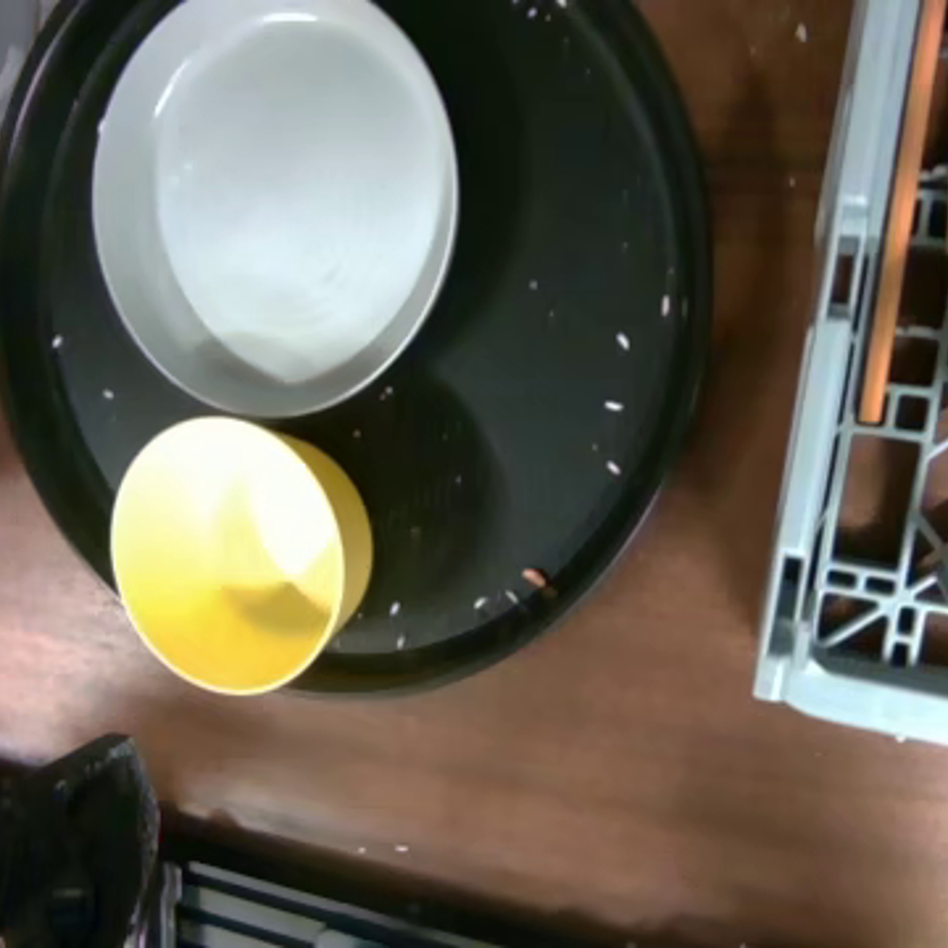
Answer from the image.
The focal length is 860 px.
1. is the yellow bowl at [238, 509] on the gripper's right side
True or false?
false
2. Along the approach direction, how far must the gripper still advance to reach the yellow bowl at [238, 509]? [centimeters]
29.5 cm
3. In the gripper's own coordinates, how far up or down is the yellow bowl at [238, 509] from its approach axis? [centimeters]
11.6 cm down
